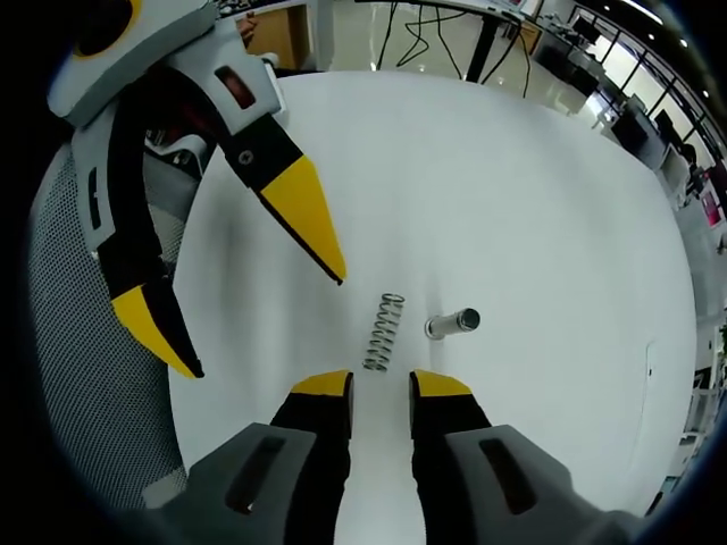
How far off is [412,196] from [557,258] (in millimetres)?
154

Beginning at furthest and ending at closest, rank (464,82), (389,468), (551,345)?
(464,82) > (551,345) > (389,468)

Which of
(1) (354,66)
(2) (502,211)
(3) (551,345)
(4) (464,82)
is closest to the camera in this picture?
(3) (551,345)

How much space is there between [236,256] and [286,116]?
0.18 metres

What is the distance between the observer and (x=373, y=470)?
12.5 centimetres

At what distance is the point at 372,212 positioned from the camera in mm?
189

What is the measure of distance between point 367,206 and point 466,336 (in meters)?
0.13

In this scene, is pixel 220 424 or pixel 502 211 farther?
pixel 502 211

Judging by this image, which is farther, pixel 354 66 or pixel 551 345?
pixel 354 66

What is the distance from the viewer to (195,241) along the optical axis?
17.6 centimetres

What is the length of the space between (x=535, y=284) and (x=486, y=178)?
112 mm

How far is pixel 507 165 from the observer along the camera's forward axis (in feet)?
0.72

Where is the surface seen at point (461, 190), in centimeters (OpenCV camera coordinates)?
(8.1, -7.2, 20.1)

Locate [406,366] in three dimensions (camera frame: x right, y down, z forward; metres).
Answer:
(0.022, 0.065, 0.152)

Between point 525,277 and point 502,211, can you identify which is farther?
point 502,211

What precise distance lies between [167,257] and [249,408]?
0.16 meters

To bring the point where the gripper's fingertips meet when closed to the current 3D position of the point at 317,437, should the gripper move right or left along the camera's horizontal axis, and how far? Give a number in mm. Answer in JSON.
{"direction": "left", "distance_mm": 21}

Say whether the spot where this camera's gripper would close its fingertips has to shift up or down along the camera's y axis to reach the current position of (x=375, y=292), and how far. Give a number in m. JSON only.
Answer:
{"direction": "up", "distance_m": 0.045}

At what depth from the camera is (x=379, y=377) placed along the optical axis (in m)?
0.15

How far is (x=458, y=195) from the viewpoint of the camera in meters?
0.20

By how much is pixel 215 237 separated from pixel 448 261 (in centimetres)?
19.6

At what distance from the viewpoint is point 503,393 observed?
5.72 inches

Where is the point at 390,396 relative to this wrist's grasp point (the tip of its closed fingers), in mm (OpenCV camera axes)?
(8, 24, 20)

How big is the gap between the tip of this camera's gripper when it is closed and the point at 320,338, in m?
0.05

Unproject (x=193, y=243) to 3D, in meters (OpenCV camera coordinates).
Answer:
(-0.163, -0.023, 0.175)

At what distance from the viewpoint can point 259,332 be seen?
0.509 feet

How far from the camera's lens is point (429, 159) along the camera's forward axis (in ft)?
0.69
